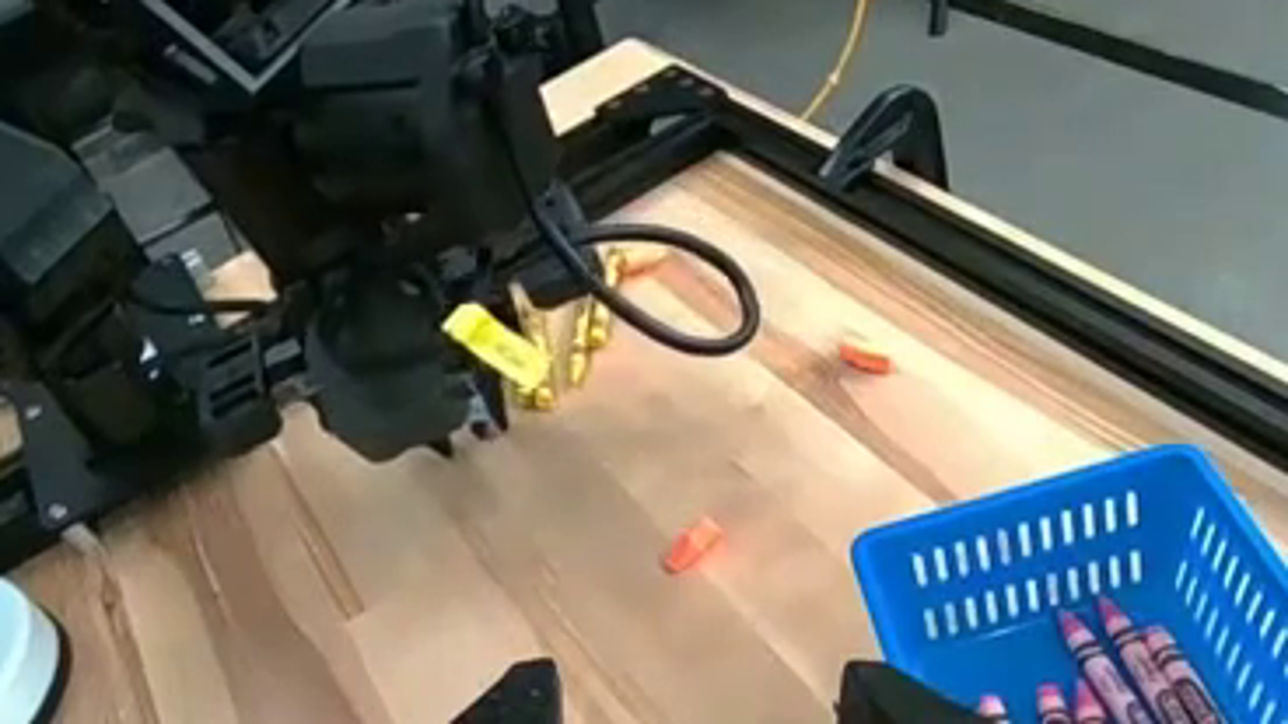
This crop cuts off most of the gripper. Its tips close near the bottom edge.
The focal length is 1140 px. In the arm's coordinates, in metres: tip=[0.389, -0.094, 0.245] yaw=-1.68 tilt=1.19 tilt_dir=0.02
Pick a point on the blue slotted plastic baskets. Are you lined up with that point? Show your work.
Blue slotted plastic baskets: pixel (1219, 655)
Spot straight below the gripper: below the picture
Gap right in the picture ≈ 0.114 m
Gap up in the picture ≈ 0.158 m
Picture right, in the arm's axes = (cos(yaw), sin(yaw)) = (cos(-1.68), sin(-1.68)) = (-0.109, -0.994)
Picture up, in the arm's axes = (-sin(yaw), cos(yaw)) = (0.994, -0.109)
Move = gap right · picture right + gap up · picture up = 0.114 · (-0.109, -0.994) + 0.158 · (0.994, -0.109) = (0.145, -0.131) m
Goal = tip + move = (0.389, -0.094) + (0.145, -0.131) = (0.534, -0.225) m
Distance to move = √(0.145² + (-0.131)²) = 0.195 m
Lined up (within 0.02 m)? 0.195 ≥ 0.02, so no
